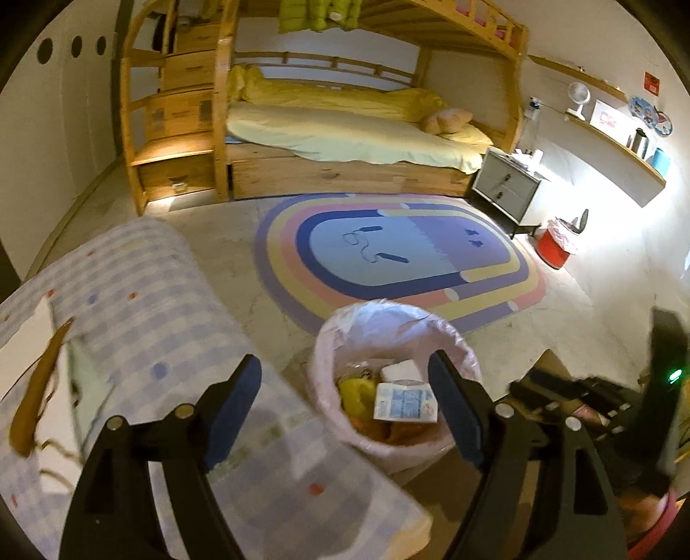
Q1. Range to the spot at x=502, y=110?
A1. The depth of the spot at x=502, y=110 is 143.7 cm.

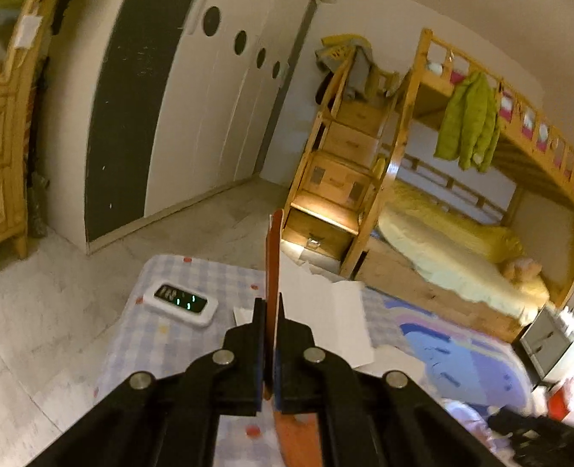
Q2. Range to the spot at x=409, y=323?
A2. The depth of the spot at x=409, y=323 is 126.2 cm.

